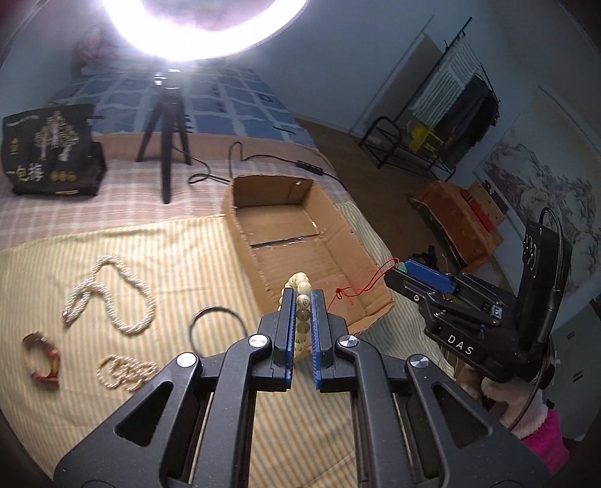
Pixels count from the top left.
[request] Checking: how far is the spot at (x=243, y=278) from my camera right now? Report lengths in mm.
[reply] About 297 millimetres from the camera.
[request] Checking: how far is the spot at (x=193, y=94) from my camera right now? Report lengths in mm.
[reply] About 622 millimetres from the camera.
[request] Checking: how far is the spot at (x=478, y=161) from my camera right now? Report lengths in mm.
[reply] About 2363 millimetres from the camera.
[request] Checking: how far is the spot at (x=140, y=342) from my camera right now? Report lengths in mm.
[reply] About 185 millimetres from the camera.
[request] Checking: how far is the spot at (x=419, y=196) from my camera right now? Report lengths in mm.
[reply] About 1569 millimetres from the camera.
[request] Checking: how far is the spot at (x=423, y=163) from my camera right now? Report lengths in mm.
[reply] About 2606 millimetres from the camera.
